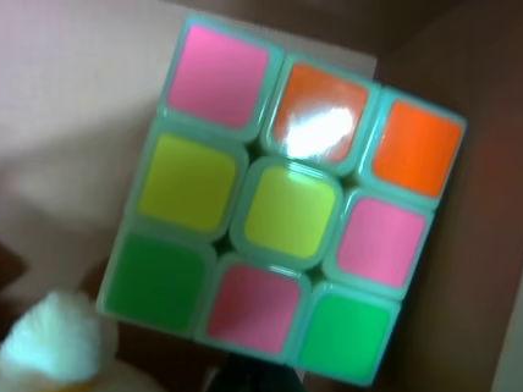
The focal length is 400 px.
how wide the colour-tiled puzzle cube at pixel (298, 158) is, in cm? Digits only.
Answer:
5.6
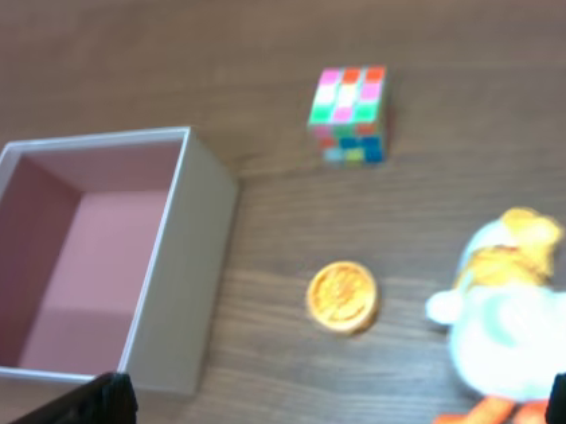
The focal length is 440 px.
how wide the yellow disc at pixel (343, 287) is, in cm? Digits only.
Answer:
5.3
